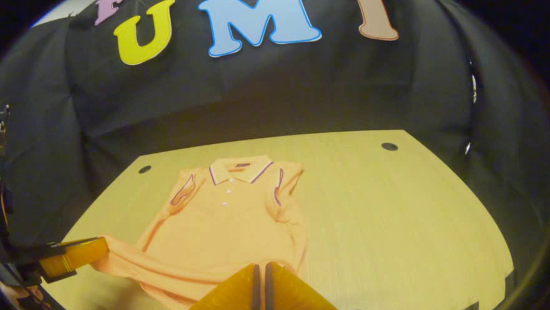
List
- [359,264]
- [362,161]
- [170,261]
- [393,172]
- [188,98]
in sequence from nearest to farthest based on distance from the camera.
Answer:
[359,264], [170,261], [393,172], [362,161], [188,98]

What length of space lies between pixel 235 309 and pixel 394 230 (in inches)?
12.33

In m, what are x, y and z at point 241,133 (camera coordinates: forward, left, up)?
(0.700, 0.118, 0.090)

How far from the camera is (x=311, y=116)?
654 mm

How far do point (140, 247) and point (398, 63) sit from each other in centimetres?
89.5

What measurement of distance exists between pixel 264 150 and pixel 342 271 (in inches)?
17.89

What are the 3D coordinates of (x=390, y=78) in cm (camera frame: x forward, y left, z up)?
(54.3, -38.7, 30.7)

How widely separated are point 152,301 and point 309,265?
24.7 centimetres

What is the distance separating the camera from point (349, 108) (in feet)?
2.056

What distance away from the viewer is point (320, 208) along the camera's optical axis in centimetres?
35.6

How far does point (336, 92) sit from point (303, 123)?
169 millimetres

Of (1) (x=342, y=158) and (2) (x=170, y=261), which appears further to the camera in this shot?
(1) (x=342, y=158)

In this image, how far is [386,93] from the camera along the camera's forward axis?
22.82 inches

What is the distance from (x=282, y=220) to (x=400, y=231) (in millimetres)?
217

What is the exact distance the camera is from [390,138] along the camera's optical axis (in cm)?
59.9

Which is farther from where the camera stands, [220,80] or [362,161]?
[220,80]

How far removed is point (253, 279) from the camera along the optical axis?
103 mm

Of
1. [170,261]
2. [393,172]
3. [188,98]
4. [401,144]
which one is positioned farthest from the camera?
[188,98]

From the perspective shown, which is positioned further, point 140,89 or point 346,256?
point 140,89

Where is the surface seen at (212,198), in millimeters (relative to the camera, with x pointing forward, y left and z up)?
(416, 138, -106)

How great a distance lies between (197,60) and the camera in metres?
0.550

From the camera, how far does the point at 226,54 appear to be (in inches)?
21.23

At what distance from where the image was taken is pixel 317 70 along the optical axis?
55.8 cm
